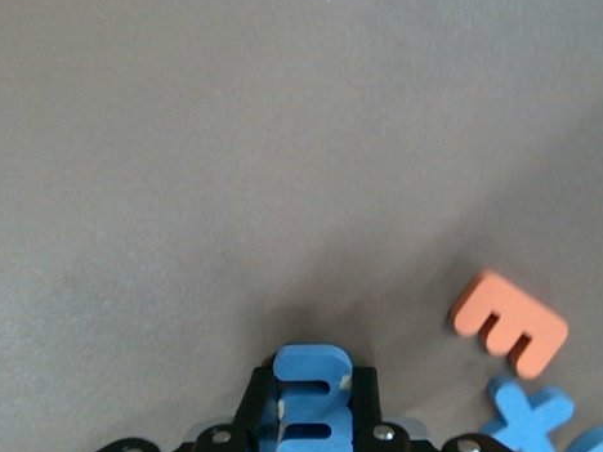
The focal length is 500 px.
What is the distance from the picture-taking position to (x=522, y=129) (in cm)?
14.4

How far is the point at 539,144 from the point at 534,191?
0.014 meters

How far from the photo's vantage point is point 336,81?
14.8 centimetres

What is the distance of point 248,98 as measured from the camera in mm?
152

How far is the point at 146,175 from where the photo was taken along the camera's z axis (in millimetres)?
158

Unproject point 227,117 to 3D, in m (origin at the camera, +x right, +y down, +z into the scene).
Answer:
(-0.022, -0.033, 0.153)

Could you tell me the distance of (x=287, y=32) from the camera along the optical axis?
0.148 m

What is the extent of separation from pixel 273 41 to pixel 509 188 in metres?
0.084

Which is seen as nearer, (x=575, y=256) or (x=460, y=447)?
(x=460, y=447)

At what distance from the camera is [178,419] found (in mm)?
168

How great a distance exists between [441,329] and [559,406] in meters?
0.042

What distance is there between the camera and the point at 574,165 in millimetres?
143

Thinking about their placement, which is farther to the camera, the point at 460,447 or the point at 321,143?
the point at 321,143

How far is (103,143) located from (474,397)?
141 mm

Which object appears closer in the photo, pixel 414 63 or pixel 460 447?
pixel 460 447

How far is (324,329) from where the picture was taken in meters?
0.159

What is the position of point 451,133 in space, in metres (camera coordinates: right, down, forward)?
(0.045, -0.028, 0.146)

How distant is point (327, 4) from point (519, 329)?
0.369ft

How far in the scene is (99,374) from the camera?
16.9 centimetres

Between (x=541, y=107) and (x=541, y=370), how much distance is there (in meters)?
0.080

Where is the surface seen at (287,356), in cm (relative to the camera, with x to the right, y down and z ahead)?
(-0.4, 3.9, 15.1)
